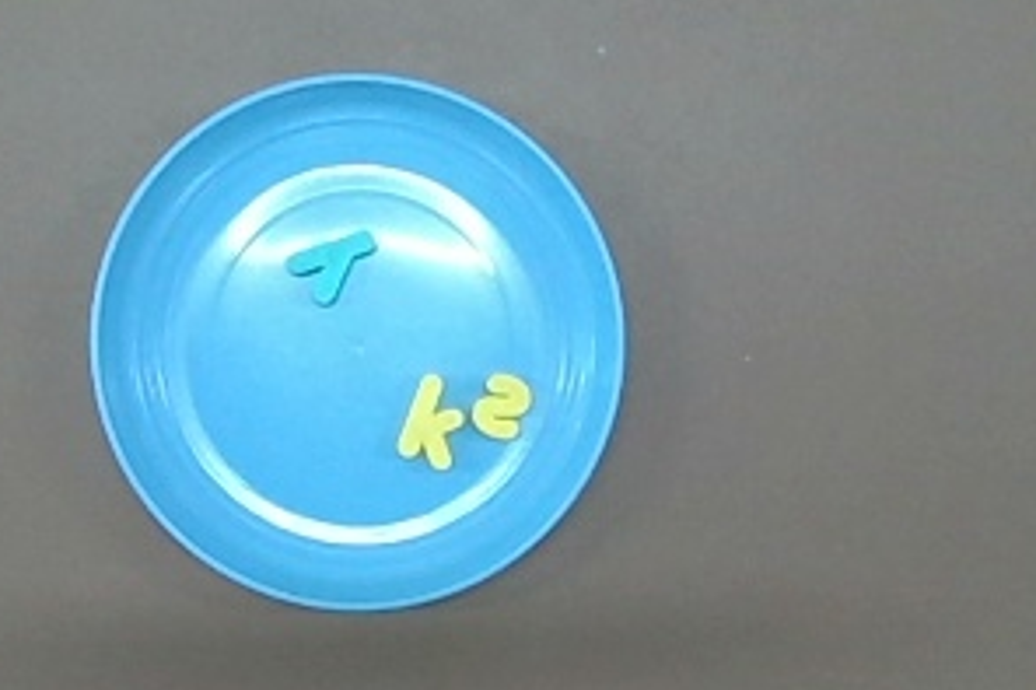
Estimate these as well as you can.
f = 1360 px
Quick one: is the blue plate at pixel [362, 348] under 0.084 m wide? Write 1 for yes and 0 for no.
0

